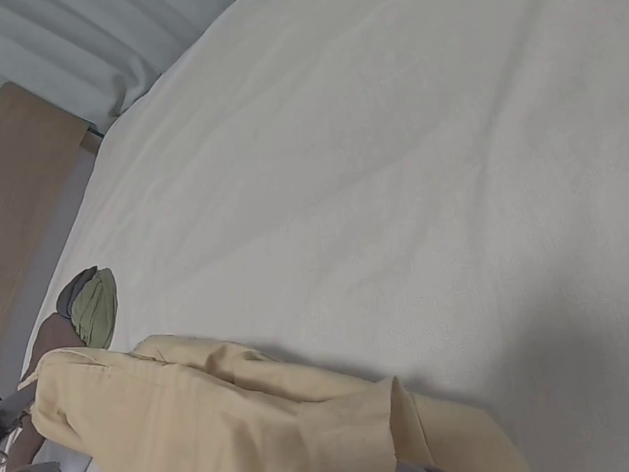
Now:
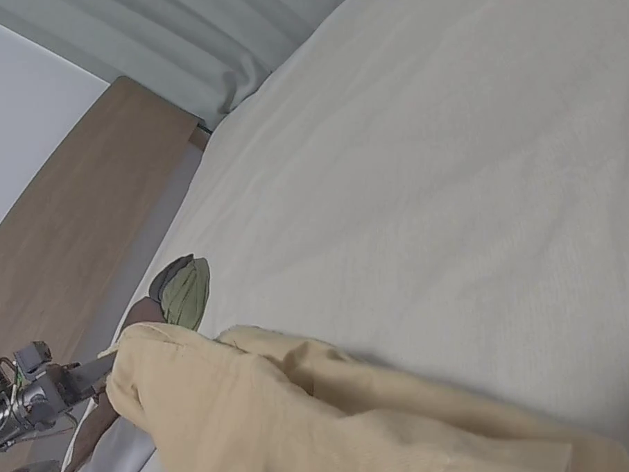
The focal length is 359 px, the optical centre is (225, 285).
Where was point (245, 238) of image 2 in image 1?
[147, 247]
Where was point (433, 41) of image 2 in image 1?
[314, 53]
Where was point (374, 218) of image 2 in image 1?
[266, 226]
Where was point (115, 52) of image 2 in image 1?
[1, 58]
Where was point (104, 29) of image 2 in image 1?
out of view
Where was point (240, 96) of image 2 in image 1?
[130, 98]
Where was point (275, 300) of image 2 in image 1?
[183, 308]
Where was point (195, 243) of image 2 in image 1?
[97, 255]
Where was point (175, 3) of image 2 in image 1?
[62, 7]
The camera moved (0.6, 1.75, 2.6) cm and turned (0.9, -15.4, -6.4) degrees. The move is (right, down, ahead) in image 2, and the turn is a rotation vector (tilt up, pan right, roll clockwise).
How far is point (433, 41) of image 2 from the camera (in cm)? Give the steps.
Same point in image 1: (314, 53)
Lens distortion: too large to triangulate
Depth ≈ 35.8 cm
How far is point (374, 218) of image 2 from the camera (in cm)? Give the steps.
Same point in image 1: (266, 226)
Lens distortion: too large to triangulate
Depth ≈ 31.5 cm
